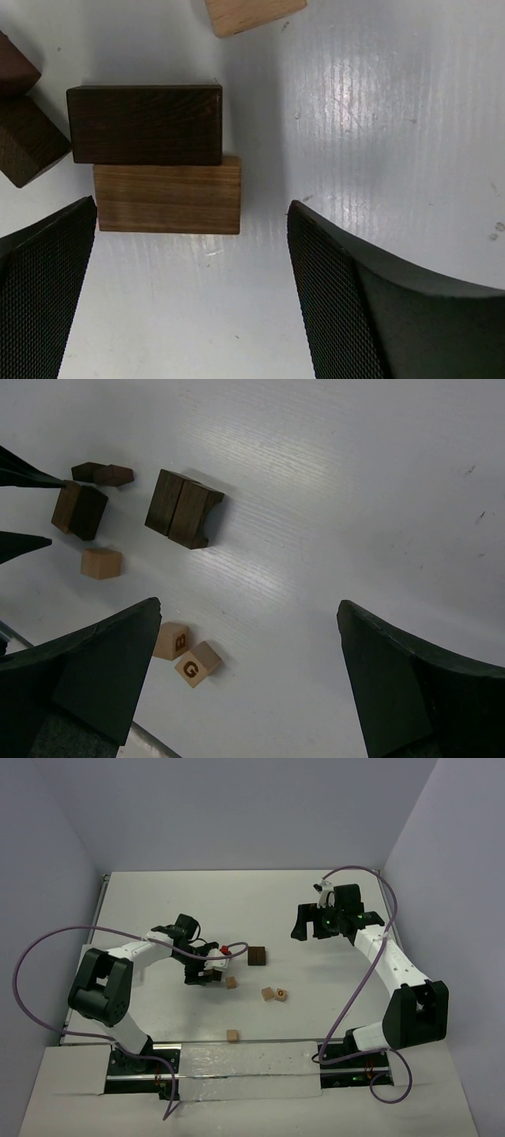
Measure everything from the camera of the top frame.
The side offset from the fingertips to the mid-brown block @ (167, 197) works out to 9 mm to the left.
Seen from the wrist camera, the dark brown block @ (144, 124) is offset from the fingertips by 17 mm to the left.
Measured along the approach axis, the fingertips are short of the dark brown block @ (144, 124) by 21 mm.
